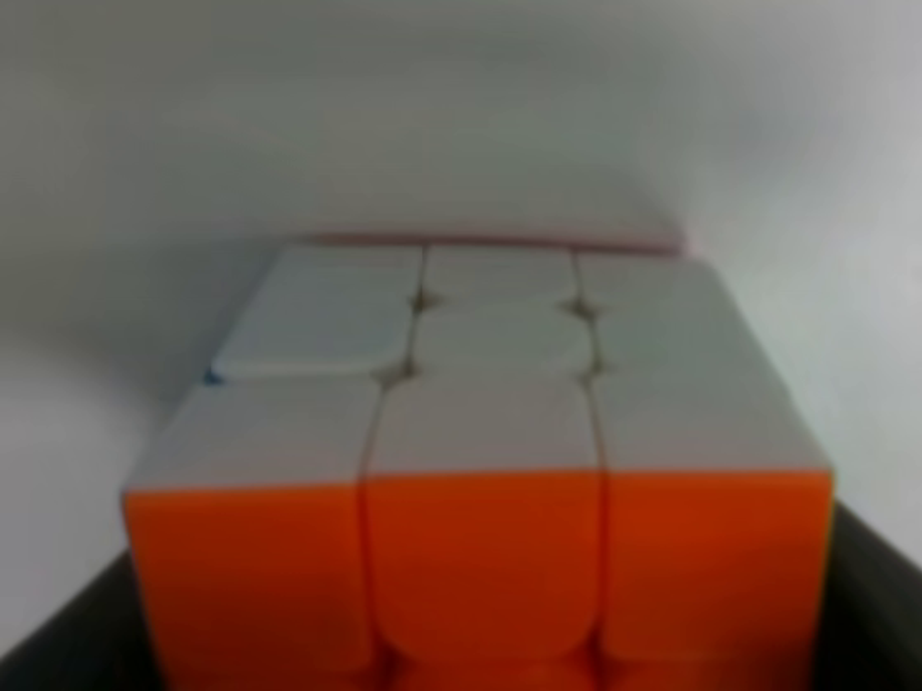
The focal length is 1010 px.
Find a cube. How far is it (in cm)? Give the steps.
Pixel: (464, 558)
Edge pixels: (368, 517), (599, 517)
Span in pixels = 599 - 368 = 231 px
Actual span: about 2.0 cm
Depth = focal length * actual span / span in pixels = 1010 * 2.0 / 231 = 8.7 cm
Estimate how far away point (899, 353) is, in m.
0.149
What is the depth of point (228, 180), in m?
0.135
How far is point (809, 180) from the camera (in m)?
0.137
